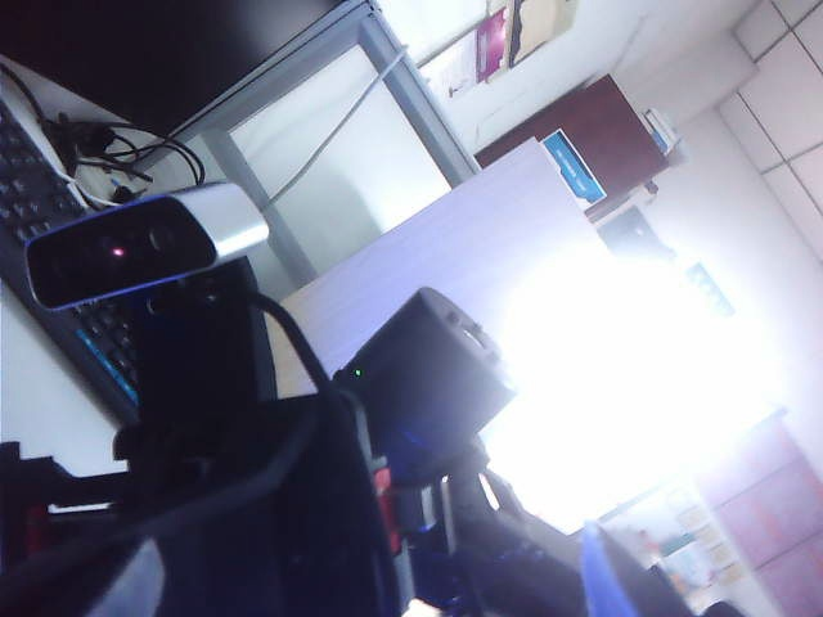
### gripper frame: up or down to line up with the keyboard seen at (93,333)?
down

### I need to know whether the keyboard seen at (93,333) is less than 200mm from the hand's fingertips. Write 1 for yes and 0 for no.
0

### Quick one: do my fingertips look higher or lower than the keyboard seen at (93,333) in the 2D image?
lower

